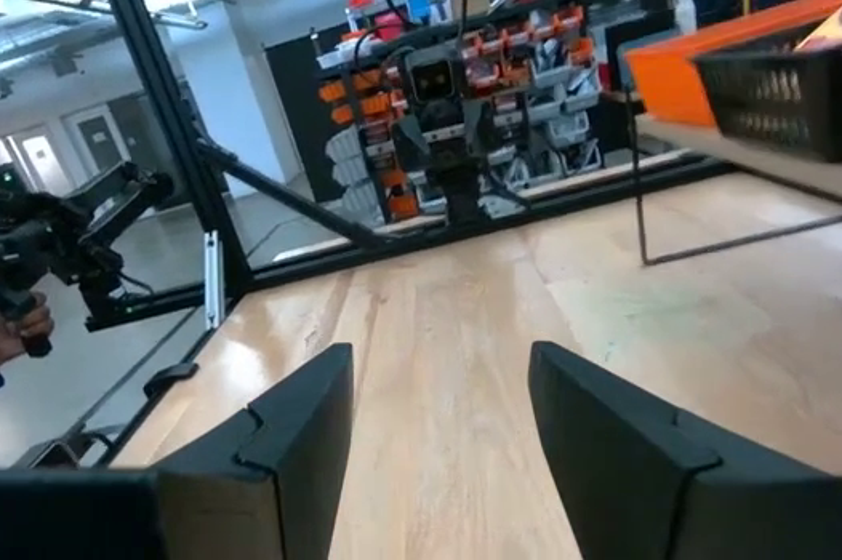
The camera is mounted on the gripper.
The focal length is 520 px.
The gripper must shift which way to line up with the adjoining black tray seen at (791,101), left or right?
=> right
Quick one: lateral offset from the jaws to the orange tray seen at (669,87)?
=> right by 19.7 centimeters
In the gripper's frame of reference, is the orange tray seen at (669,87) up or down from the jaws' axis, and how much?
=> up by 5.3 centimeters
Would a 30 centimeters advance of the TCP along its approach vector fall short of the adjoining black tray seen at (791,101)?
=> no
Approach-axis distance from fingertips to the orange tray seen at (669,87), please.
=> 31.3 centimeters
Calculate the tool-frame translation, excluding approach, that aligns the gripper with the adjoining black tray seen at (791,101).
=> right by 17.7 centimeters, then up by 4.8 centimeters
